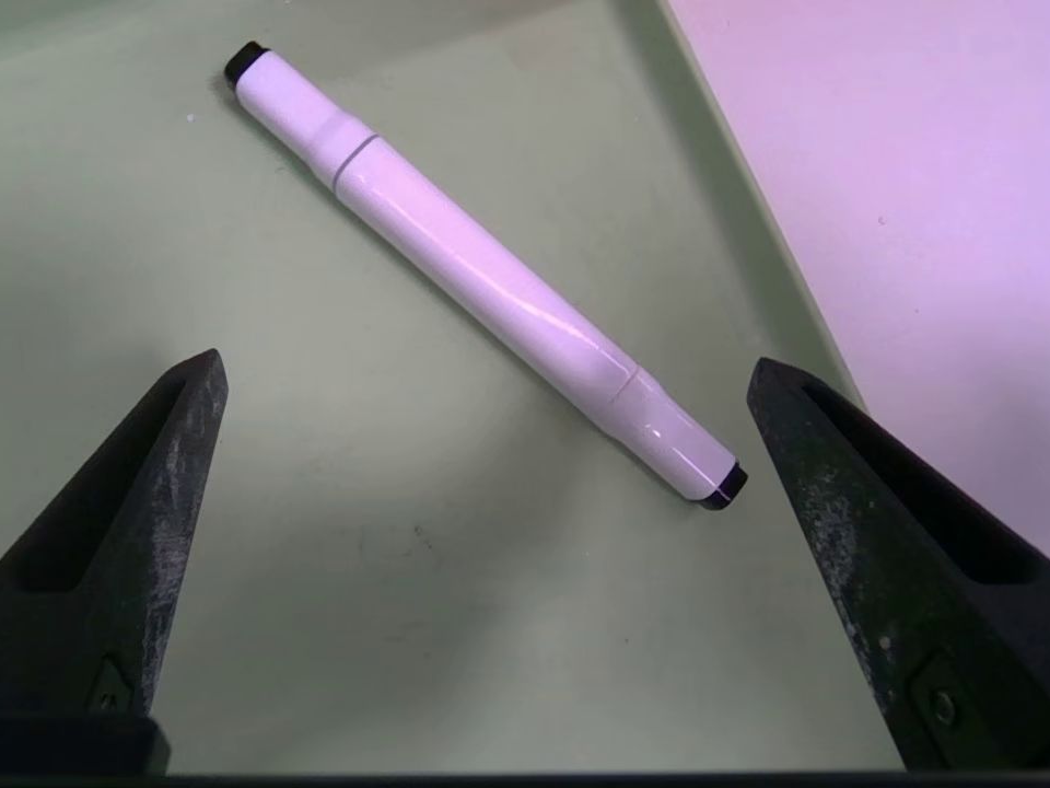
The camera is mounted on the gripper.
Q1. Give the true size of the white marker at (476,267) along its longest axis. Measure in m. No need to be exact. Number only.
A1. 0.15

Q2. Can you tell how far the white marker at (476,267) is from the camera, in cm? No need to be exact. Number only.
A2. 16

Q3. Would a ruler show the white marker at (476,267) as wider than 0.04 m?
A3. Nope

